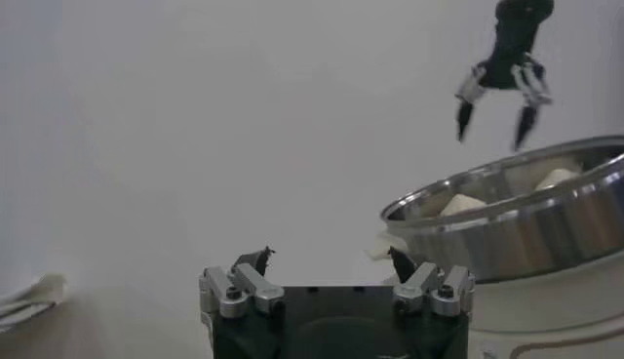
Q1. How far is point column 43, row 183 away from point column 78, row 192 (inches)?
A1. about 2.6in

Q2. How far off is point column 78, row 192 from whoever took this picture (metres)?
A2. about 0.637m

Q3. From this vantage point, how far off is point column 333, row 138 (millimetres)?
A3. about 706mm

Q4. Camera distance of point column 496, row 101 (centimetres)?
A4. about 75.0cm

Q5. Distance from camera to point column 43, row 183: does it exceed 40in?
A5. no

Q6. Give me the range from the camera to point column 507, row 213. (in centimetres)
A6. about 28.5cm

